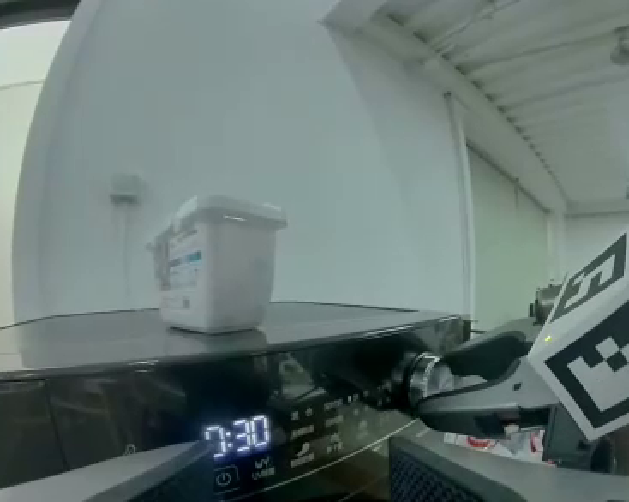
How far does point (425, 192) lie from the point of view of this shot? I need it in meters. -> 1.543m
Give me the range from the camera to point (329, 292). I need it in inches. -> 43.6in
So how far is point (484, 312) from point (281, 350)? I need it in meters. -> 2.544m
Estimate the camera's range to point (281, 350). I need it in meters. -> 0.148m
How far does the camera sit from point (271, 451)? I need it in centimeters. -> 12.7cm
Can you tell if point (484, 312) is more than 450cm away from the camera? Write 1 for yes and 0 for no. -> 0
